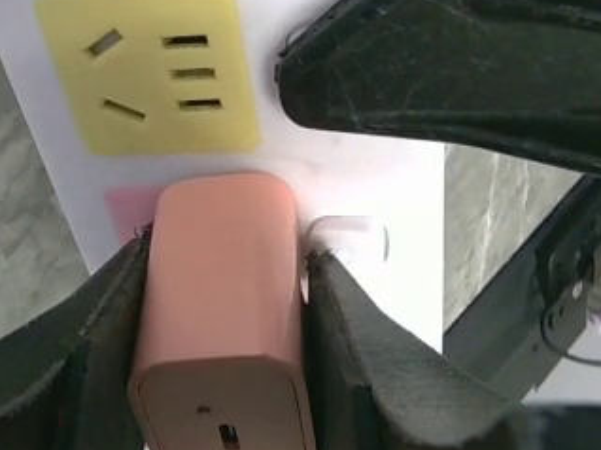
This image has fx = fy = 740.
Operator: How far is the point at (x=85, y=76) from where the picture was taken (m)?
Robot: ~0.124 meters
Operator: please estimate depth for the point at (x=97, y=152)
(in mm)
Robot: ~136 millimeters
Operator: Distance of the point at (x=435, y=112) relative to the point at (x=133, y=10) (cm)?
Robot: ~5.0 centimeters
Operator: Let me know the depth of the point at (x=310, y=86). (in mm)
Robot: ~116 millimeters
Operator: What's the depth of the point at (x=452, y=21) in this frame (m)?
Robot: ~0.104 meters
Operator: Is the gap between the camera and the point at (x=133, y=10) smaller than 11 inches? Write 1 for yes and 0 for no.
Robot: 1
